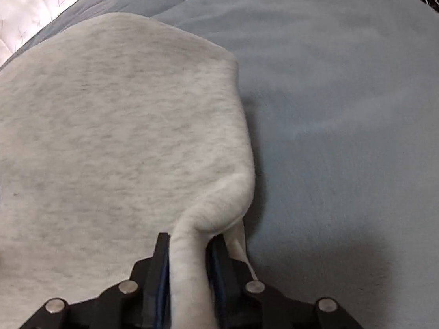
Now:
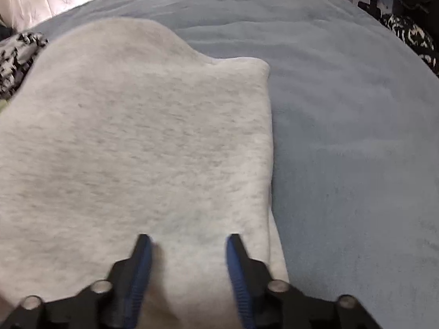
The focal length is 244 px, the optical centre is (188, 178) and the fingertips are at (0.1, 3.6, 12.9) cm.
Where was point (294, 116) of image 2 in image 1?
[261, 95]
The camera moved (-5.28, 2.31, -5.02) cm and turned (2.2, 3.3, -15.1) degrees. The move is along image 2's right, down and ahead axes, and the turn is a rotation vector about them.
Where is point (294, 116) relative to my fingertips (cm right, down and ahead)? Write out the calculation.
In image 1: (261, 95)
Lens distortion: too large to triangulate
Depth ≈ 24.5 cm
Right of the camera ≈ 11.6 cm
Down from the camera ≈ -6.9 cm
From the fingertips = (right, down, depth) − fingertips = (11.6, -6.9, 24.5) − (0.1, 3.6, 12.9) = (11.5, -10.5, 11.6) cm
Between the fingers? no
